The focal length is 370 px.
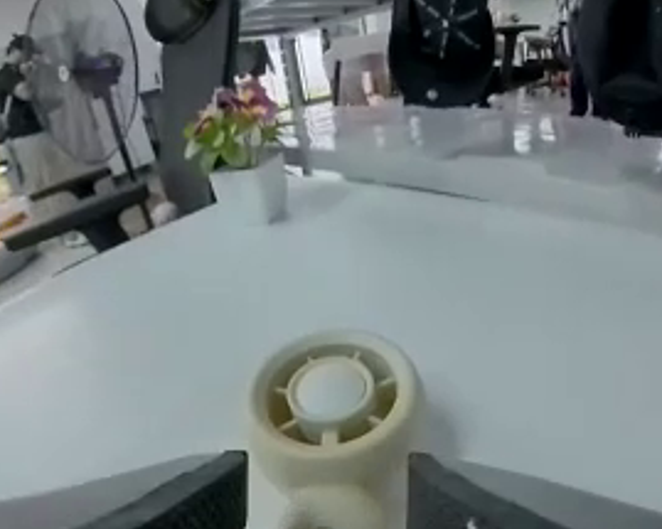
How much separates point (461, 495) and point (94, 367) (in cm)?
25.5

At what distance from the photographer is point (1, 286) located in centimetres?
220.7

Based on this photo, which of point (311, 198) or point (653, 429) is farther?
point (311, 198)

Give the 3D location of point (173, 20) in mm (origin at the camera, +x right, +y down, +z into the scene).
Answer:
(-372, -586, 765)

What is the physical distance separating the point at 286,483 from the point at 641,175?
62.8 centimetres

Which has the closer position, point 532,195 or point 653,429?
point 653,429

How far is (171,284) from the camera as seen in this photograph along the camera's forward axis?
32.6cm

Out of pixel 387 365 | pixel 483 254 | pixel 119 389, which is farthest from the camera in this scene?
pixel 483 254

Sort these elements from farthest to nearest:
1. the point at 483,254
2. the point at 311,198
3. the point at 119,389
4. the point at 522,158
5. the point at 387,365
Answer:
1. the point at 522,158
2. the point at 311,198
3. the point at 483,254
4. the point at 119,389
5. the point at 387,365

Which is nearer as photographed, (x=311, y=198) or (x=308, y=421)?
(x=308, y=421)

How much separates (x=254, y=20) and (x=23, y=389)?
1253 millimetres

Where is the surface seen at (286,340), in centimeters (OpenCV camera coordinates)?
(-2.8, 4.9, 23.6)

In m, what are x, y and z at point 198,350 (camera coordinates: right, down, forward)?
(-0.089, 0.058, 0.237)

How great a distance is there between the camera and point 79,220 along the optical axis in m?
0.495

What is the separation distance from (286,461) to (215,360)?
13.1 centimetres

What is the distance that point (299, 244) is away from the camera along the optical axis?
1.177ft

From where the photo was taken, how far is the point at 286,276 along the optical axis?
30.9 centimetres

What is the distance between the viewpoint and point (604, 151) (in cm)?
57.3

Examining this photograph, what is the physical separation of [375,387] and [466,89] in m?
0.487

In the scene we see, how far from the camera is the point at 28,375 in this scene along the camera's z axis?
23.1 cm

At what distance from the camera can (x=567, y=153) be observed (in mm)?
574

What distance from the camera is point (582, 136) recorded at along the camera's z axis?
0.667 metres

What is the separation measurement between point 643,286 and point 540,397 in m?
0.140
